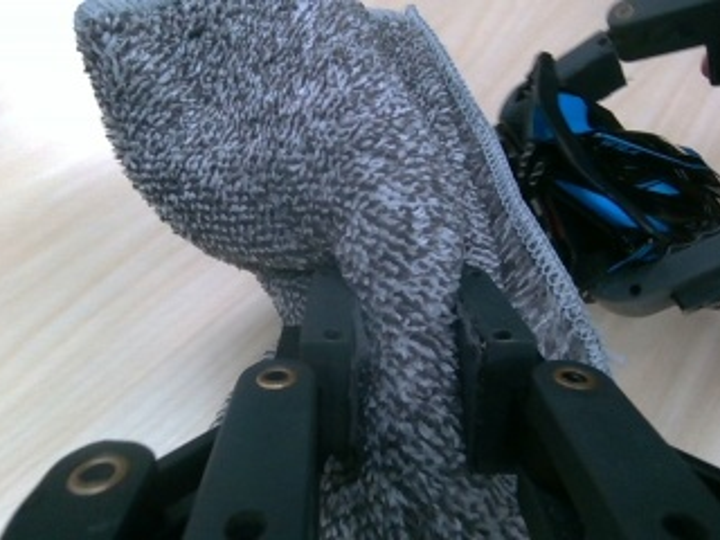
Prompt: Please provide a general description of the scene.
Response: A black two-jawed gripper holds a fuzzy, mottled grey cloth with a stitched edge above a pale, wood-grained surface. To the right, part of another black mechanical device is visible, with black and bright blue parts.

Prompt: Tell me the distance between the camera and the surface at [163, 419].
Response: 189 millimetres.

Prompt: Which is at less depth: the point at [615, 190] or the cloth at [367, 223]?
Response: The cloth.

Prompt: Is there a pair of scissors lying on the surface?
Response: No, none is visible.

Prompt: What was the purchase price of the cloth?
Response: The photo cannot show this.

